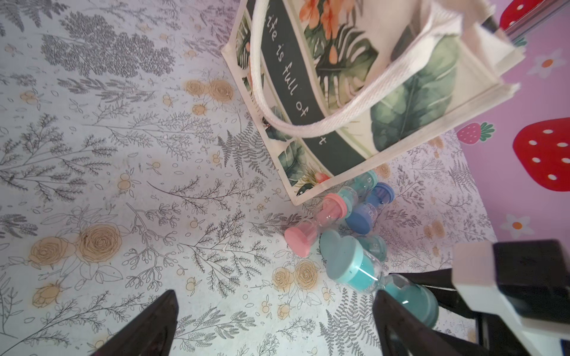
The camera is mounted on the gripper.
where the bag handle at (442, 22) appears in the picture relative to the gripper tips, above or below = above
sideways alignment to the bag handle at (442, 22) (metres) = 0.10 to the right
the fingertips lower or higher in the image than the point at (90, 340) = higher
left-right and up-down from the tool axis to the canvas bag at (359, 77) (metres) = 0.07 to the right; 0.09 up
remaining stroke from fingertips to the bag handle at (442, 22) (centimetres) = 9
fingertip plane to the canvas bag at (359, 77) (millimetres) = 138
